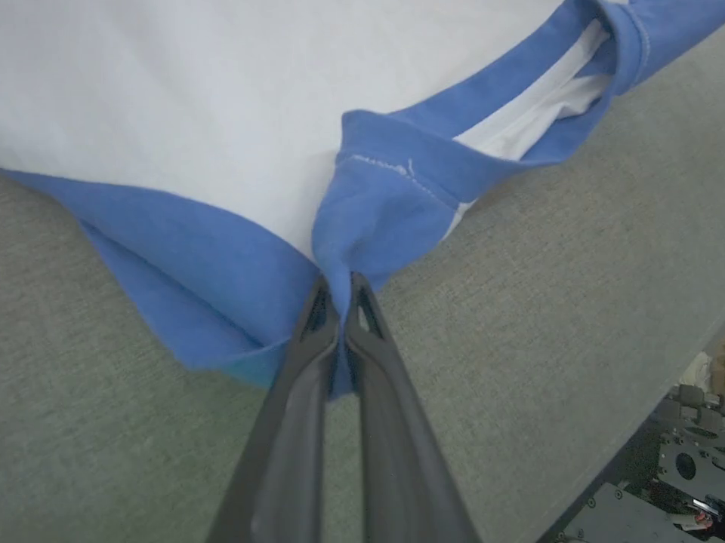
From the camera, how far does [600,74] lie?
181mm

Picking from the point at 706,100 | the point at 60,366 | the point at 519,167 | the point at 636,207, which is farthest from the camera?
the point at 706,100

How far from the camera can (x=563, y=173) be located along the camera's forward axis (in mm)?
194

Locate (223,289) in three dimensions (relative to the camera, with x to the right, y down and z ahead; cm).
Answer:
(-4.3, 0.6, 11.0)

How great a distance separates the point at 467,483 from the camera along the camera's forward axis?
14.6 cm

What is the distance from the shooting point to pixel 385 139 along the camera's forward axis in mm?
122

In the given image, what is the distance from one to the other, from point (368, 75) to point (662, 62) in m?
0.152

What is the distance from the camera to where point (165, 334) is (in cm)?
11.2

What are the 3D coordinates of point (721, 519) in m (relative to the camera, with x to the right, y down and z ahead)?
(0.366, 0.254, 0.387)

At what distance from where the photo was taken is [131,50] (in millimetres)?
129

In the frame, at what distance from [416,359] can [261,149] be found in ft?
0.335

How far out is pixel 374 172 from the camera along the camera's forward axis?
117 millimetres

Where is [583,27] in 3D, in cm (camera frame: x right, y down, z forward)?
(10.6, -11.8, 17.8)

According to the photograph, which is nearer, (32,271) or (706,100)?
(32,271)

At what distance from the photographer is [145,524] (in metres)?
0.106

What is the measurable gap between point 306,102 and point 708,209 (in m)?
0.241

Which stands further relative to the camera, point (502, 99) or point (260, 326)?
point (502, 99)

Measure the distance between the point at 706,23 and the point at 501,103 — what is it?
135 millimetres

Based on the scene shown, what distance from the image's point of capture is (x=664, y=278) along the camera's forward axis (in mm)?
201

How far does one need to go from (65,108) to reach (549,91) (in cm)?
20.1

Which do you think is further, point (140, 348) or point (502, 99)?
point (502, 99)

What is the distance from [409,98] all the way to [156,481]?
0.178m

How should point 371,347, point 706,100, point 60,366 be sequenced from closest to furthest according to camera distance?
point 371,347 → point 60,366 → point 706,100
